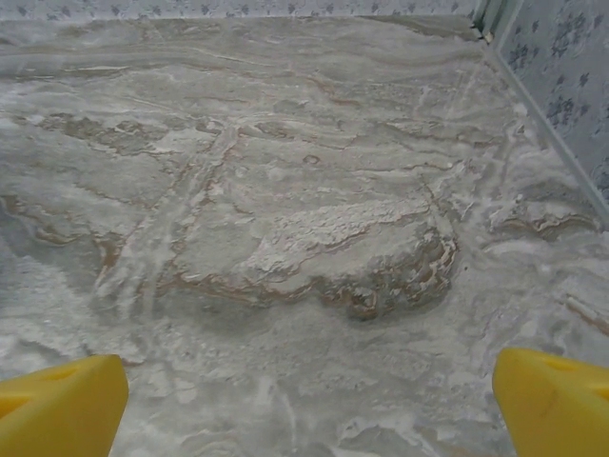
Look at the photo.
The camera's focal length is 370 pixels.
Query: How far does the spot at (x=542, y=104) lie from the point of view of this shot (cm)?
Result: ~45.9 cm.
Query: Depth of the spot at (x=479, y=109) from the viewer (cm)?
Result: ~38.1 cm.
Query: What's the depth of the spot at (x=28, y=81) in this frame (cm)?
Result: ~38.5 cm.
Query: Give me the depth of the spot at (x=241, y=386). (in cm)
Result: ~22.0 cm.
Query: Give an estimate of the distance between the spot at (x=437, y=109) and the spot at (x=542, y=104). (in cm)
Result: ~18.4 cm.
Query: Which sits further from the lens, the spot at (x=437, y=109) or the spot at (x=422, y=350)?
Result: The spot at (x=437, y=109).
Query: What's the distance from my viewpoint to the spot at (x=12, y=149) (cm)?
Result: ~32.7 cm.
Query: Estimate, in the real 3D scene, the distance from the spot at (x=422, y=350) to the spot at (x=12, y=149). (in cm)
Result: ~37.6 cm.
